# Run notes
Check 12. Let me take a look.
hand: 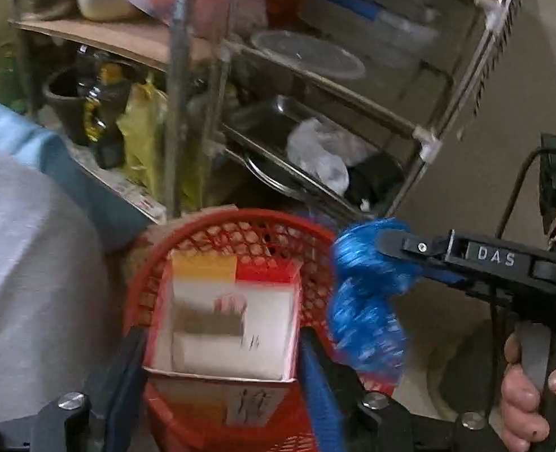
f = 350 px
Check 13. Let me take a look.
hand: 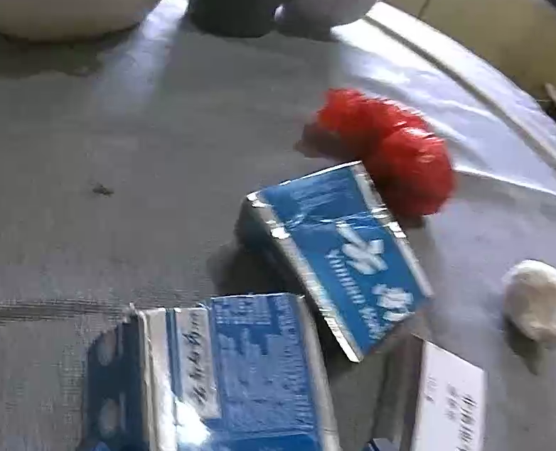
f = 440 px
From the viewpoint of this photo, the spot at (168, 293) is 0.169 m away.
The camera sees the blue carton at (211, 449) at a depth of 0.102 m.
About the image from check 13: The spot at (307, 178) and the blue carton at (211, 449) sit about 0.109 m from each other.
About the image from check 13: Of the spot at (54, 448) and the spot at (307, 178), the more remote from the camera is the spot at (307, 178).
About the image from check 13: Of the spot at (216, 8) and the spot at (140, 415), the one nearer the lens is the spot at (140, 415).
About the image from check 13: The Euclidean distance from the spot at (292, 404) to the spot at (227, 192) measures 0.121 m.
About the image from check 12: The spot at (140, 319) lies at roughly 0.252 m from the camera.
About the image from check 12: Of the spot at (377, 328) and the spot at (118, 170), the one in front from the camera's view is the spot at (377, 328).
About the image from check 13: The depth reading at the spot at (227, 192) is 0.215 m.
